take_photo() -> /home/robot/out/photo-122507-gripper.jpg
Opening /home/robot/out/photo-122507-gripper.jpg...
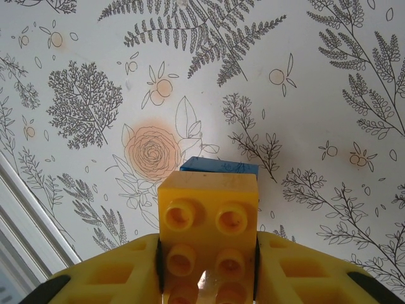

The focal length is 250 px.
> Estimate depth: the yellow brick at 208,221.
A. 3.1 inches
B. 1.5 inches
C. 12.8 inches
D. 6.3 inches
A.
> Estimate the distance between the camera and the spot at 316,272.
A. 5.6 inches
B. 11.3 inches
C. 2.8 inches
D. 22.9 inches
C.
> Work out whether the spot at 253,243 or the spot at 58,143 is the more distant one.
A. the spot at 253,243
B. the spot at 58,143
B.
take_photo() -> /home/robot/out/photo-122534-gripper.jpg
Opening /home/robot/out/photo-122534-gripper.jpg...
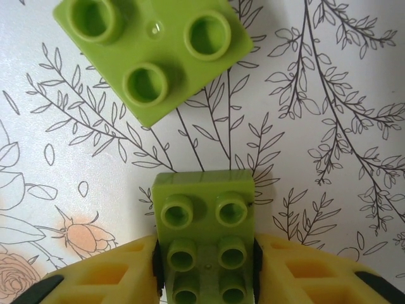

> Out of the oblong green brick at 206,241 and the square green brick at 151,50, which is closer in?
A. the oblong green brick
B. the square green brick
B.
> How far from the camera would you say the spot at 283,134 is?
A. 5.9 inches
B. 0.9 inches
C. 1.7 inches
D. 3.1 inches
D.
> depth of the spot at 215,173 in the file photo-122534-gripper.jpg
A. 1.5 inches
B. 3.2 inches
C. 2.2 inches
B.
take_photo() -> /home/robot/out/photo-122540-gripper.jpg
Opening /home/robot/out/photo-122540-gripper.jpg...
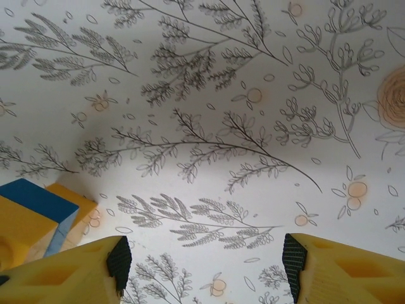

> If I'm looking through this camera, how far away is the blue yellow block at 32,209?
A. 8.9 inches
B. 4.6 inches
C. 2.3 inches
B.
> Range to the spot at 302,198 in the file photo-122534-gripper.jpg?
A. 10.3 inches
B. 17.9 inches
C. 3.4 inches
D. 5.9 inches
C.
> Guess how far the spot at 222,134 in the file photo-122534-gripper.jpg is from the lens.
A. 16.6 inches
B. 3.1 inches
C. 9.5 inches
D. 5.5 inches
B.
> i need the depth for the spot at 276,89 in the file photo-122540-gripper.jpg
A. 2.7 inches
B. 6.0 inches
B.
